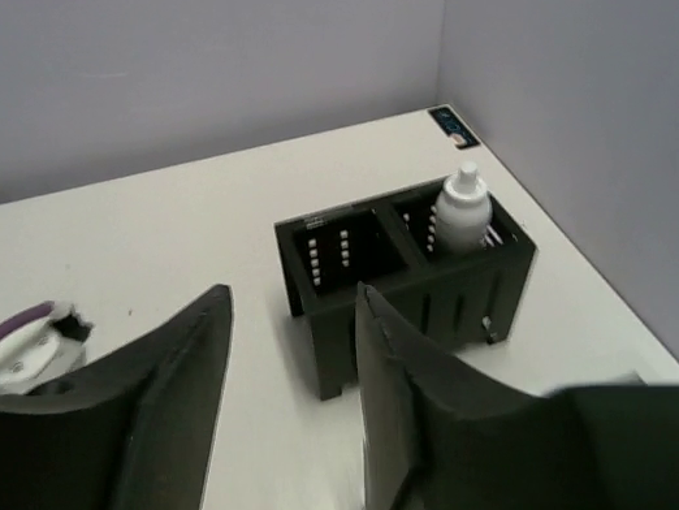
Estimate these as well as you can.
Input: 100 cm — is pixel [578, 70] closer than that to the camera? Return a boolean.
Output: true
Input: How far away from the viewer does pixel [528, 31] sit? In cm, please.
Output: 56.4 cm
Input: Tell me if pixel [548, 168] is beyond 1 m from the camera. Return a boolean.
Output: false
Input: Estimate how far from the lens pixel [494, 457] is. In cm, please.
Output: 4.7 cm
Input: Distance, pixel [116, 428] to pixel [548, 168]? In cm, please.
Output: 60.8 cm
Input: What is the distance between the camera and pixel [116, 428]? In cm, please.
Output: 6.1 cm
